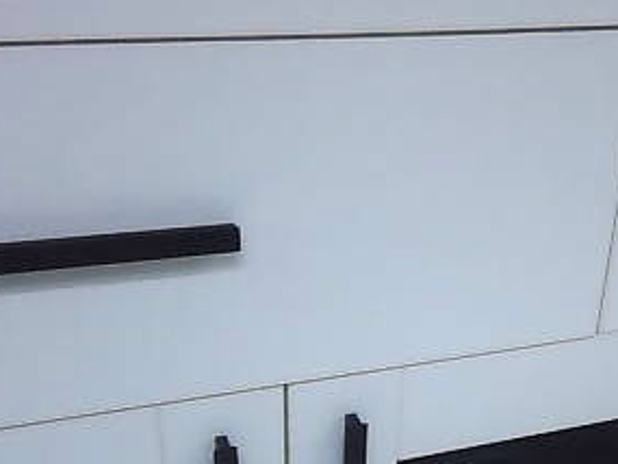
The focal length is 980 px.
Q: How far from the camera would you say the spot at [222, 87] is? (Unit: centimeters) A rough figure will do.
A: 48 cm
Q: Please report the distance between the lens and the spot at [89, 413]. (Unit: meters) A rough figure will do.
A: 0.53 m
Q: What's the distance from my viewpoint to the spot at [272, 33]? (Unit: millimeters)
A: 474 mm
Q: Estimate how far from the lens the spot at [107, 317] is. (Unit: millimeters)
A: 508 mm
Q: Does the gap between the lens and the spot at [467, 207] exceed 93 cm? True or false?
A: false
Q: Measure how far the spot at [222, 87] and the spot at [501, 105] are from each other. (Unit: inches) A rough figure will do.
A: 6 in
